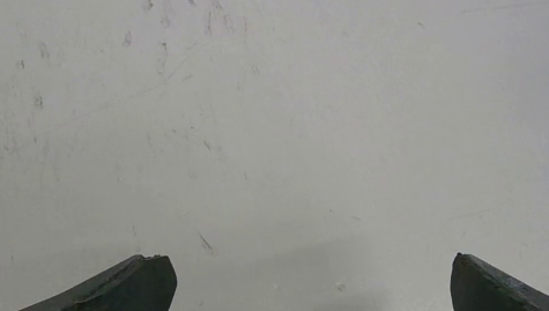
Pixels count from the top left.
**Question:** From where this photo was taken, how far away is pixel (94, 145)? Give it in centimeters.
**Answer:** Its depth is about 21.5 cm.

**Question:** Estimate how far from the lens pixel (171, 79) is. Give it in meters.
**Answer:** The camera is 0.233 m from pixel (171, 79).

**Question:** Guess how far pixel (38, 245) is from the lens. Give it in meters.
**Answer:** Somewhere near 0.193 m.

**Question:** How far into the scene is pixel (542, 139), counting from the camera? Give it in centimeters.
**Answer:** I'd say 23.5 cm.

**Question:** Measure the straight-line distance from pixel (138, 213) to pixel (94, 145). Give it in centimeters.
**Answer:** About 3.6 cm, straight-line.

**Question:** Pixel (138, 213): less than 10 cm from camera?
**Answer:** no

